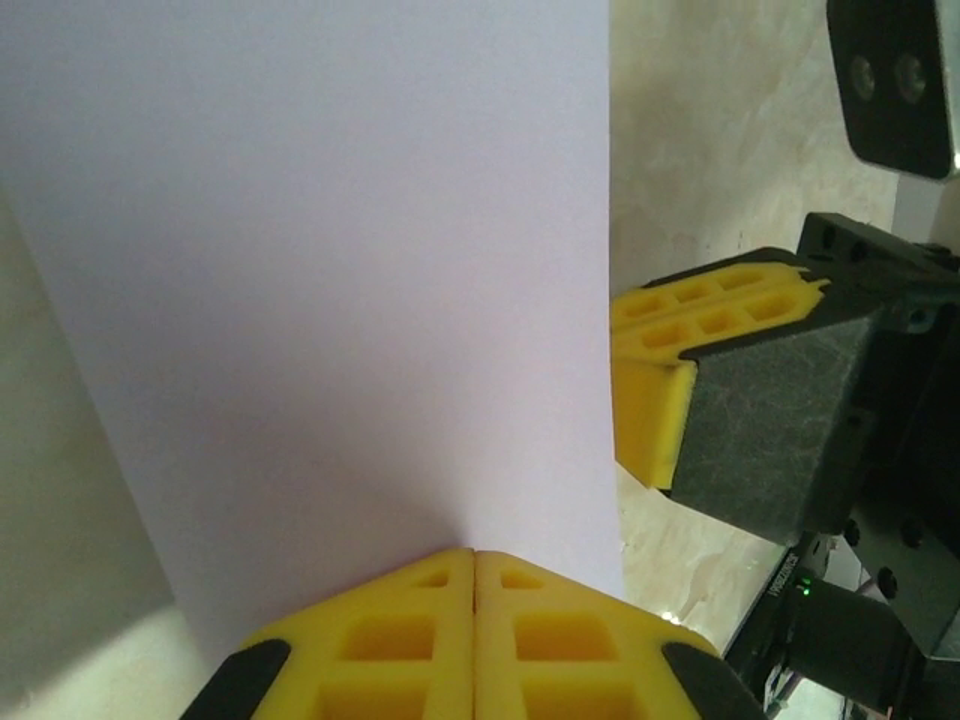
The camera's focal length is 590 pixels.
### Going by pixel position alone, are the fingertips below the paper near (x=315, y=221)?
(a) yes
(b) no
(a) yes

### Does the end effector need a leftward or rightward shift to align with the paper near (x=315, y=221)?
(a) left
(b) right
(a) left

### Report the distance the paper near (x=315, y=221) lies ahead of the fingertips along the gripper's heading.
2.1 centimetres

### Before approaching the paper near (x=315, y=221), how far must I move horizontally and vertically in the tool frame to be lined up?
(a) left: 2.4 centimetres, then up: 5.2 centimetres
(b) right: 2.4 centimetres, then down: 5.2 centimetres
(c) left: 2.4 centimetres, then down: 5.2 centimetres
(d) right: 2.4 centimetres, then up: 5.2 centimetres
(a) left: 2.4 centimetres, then up: 5.2 centimetres

